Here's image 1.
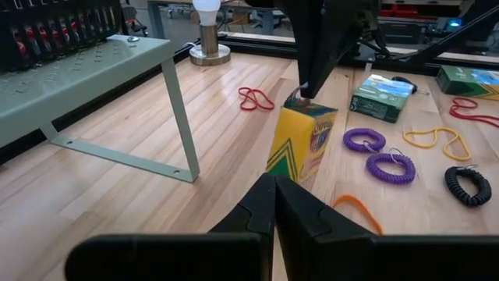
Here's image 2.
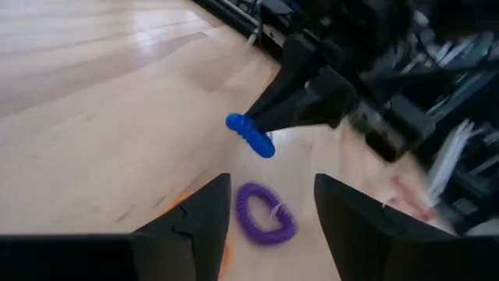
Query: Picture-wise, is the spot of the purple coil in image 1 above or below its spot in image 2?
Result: above
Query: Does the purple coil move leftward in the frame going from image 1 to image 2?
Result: yes
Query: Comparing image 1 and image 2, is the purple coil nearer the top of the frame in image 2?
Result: no
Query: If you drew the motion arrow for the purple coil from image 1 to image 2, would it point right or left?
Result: left
